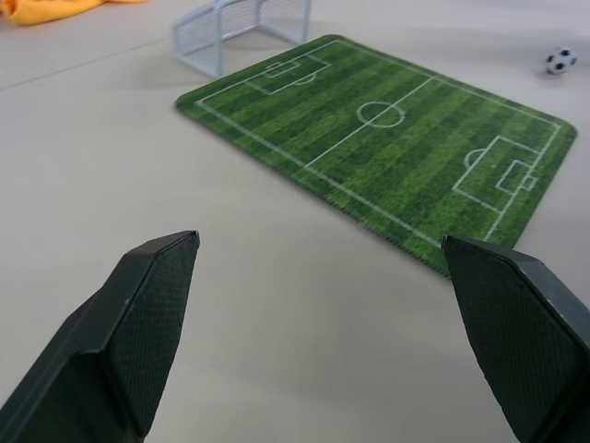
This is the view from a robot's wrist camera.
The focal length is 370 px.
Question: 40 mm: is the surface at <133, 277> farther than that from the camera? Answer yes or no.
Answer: yes

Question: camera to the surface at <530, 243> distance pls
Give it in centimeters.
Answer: 18.6 cm

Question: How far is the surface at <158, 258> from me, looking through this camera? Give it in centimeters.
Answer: 7.4 cm

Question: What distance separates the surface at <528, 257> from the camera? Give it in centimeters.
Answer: 7.6 cm

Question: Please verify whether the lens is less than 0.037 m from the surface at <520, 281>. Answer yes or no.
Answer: no

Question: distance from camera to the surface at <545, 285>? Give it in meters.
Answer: 0.067 m

